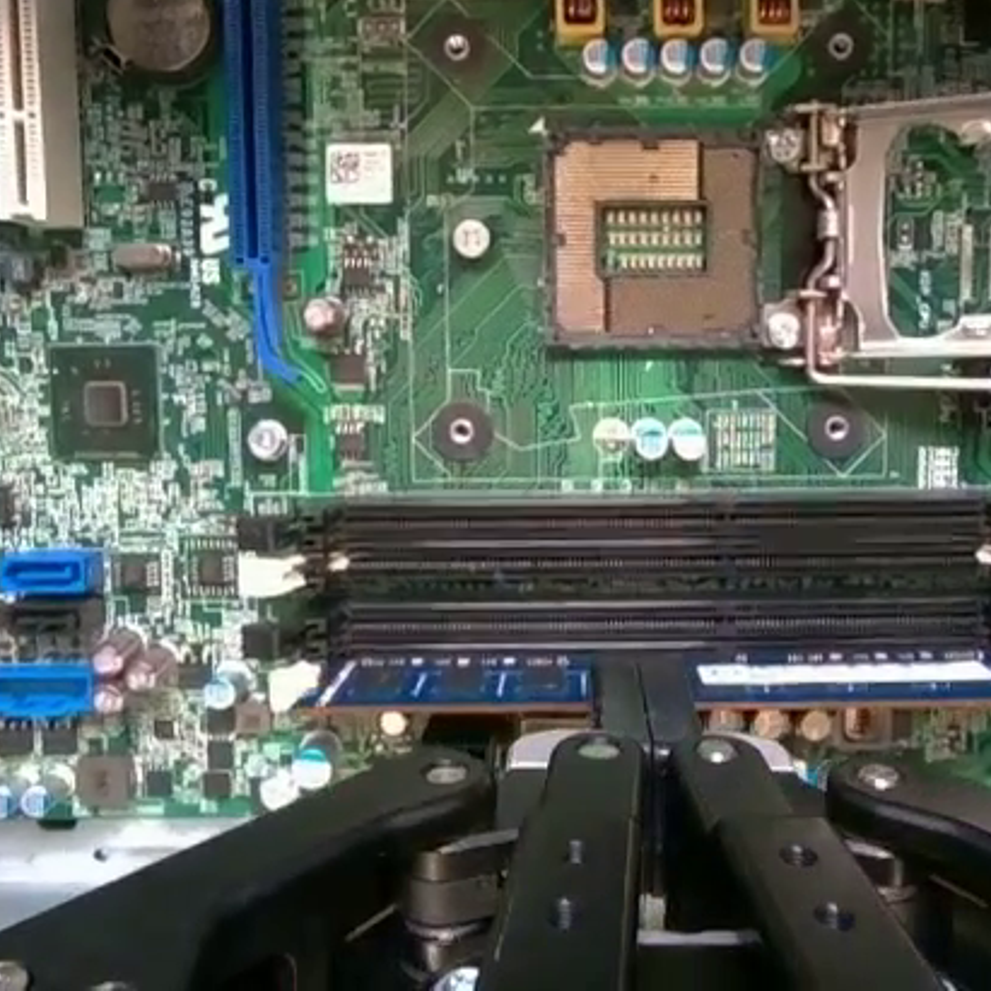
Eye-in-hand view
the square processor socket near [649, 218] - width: 40 mm
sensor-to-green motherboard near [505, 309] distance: 188 mm
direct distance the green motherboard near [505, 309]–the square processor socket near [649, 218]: 33 mm
